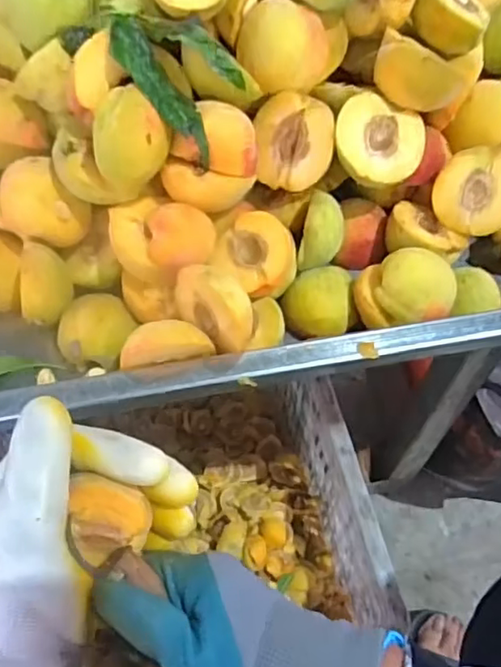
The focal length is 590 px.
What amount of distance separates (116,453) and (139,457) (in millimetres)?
11

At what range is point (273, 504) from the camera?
0.651 metres

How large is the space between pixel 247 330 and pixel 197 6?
0.215 meters

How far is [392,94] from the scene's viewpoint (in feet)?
1.601

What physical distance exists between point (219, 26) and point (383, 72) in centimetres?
12.5

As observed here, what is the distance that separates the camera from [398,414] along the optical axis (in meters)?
0.753

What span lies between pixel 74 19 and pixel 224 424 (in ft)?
1.740

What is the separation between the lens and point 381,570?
0.493 metres

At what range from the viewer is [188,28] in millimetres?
442

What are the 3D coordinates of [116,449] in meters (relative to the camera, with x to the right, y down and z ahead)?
(-0.067, 0.059, 0.288)

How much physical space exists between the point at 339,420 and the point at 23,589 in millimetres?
387

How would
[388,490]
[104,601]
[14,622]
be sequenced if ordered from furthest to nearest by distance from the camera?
[388,490] > [104,601] > [14,622]

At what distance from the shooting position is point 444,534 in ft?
2.592

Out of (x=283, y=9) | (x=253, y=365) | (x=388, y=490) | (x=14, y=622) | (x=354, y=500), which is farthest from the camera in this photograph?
(x=388, y=490)

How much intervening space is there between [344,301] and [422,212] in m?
0.108

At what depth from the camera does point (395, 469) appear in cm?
76.1

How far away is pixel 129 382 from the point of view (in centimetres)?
39.7

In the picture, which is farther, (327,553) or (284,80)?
(327,553)

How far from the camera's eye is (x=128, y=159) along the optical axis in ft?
1.383

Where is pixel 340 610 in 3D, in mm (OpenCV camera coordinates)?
(102, 311, 618)

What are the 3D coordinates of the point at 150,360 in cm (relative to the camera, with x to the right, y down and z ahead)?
(-6.8, 2.1, 40.4)

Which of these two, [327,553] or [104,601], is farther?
[327,553]
